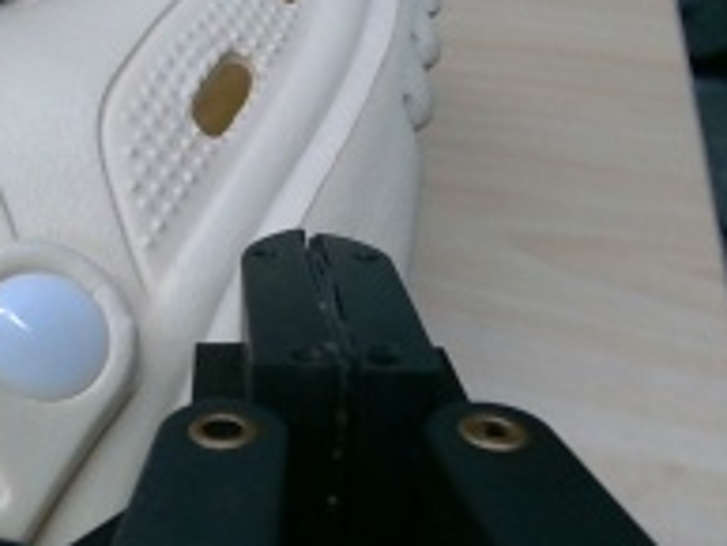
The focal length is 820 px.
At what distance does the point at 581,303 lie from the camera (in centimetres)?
23.5

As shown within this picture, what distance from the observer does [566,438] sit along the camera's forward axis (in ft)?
0.684

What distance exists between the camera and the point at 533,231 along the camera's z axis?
251 mm

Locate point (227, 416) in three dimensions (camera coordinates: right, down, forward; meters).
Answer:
(-0.013, 0.013, 0.074)

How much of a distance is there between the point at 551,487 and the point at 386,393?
0.058 feet

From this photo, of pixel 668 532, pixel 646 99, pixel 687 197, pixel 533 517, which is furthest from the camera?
pixel 646 99

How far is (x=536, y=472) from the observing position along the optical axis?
0.070 meters

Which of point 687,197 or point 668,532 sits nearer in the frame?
point 668,532

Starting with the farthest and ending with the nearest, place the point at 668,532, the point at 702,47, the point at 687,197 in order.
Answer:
the point at 702,47, the point at 687,197, the point at 668,532

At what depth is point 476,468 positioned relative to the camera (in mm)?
70

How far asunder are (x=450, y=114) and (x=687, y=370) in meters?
0.112

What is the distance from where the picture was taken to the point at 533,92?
0.293 meters

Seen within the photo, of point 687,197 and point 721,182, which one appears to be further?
point 721,182

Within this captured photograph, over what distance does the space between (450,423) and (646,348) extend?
16.5 cm

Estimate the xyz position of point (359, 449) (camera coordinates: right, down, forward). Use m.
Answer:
(-0.001, 0.017, 0.080)

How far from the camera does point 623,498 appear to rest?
0.656ft

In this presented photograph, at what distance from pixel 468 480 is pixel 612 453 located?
150 mm

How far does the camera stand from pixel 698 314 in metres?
0.235

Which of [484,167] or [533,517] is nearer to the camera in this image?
[533,517]

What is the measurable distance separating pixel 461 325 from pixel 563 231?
0.048 metres

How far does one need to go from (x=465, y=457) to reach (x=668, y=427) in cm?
15.7

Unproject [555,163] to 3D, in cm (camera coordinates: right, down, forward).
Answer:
(5.9, -3.5, 27.1)

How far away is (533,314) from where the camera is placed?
0.232m
